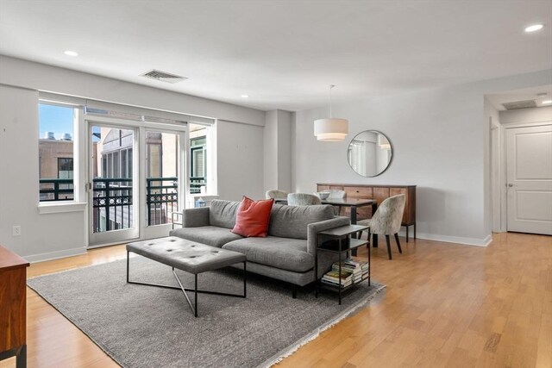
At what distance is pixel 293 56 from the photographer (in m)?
3.78

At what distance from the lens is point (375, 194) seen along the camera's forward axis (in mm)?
5332

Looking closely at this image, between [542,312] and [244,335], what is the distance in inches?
92.0

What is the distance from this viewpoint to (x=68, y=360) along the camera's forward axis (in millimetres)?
1894

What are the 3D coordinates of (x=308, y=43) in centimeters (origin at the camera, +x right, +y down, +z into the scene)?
(34, -149, 341)

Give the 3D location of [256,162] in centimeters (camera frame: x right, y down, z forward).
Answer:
(-43, -47, 705)

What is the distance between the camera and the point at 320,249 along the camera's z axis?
110 inches

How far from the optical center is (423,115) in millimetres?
5371

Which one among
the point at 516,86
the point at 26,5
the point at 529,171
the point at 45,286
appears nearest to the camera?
the point at 26,5

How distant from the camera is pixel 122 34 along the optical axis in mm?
3145

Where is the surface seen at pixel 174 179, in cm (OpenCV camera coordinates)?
(-183, -8, 580)

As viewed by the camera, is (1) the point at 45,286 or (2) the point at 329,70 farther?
(2) the point at 329,70

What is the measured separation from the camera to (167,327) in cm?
225

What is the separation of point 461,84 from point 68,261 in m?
6.08

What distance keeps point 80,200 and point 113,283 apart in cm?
194

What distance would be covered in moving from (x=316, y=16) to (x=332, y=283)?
2.34m

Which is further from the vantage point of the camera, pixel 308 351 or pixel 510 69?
pixel 510 69

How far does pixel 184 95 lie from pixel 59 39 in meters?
2.36

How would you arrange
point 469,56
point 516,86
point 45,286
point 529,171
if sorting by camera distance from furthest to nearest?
point 529,171 → point 516,86 → point 469,56 → point 45,286

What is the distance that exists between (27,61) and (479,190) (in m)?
6.34

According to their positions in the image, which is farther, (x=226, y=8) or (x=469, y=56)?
(x=469, y=56)

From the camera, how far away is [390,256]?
4.11m

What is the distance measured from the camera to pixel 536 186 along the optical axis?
19.0ft
